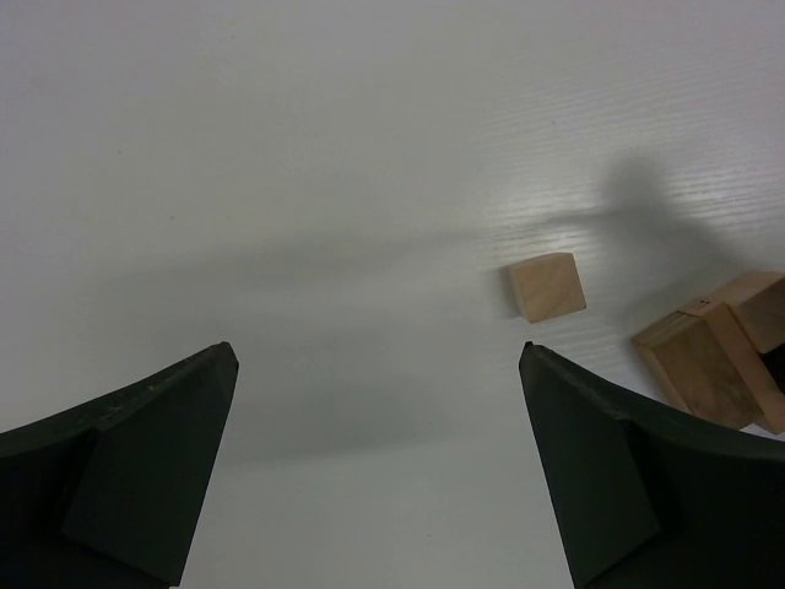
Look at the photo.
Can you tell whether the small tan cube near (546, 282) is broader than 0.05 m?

No.

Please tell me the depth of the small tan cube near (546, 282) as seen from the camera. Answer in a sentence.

Relative to the camera, the small tan cube near (546, 282) sits at a depth of 24.1 cm.

